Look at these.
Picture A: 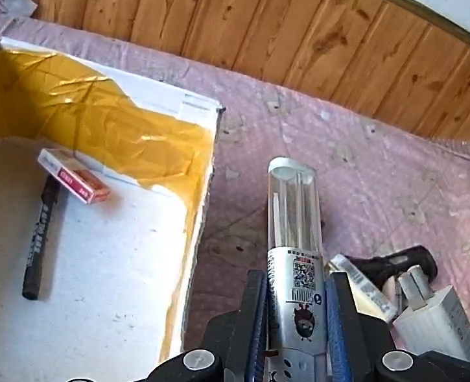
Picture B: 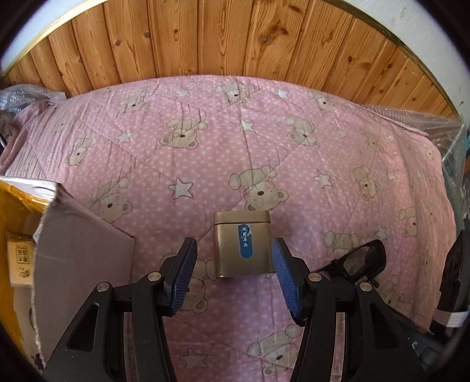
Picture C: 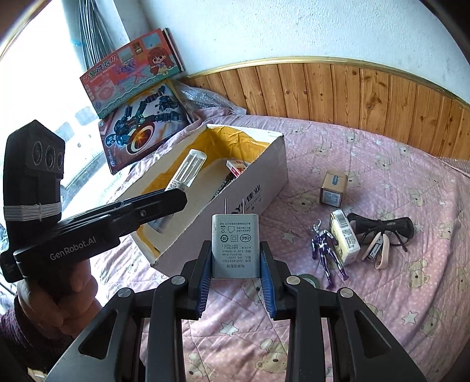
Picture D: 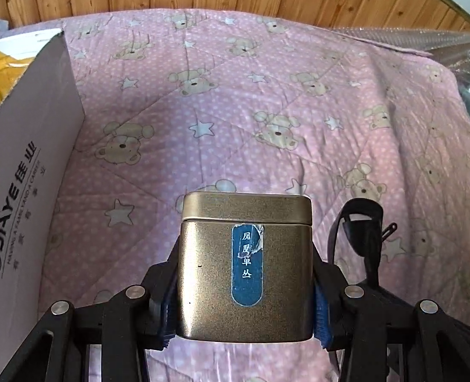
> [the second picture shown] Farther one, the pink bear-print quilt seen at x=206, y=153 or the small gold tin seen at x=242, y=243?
pink bear-print quilt
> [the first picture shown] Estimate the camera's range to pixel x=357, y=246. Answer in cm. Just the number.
44.3
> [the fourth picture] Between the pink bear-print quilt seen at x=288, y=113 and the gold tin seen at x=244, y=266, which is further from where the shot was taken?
pink bear-print quilt
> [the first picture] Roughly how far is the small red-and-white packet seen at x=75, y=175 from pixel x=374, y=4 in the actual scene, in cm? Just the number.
51.0
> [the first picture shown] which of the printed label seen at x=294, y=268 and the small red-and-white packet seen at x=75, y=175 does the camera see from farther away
small red-and-white packet
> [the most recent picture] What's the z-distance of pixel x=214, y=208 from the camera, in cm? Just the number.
9.0
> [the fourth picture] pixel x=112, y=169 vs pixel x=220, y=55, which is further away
pixel x=220, y=55
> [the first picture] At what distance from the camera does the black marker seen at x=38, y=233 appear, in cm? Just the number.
30.6
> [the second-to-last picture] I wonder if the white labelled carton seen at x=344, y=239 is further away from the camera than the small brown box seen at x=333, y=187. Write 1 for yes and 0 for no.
0
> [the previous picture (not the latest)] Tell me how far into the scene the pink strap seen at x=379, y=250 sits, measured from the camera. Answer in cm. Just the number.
21.5
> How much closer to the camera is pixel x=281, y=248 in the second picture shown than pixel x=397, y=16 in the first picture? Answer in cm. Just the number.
46.8
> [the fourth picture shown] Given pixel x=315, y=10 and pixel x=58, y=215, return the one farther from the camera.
pixel x=315, y=10
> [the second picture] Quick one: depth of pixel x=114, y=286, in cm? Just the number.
11.3
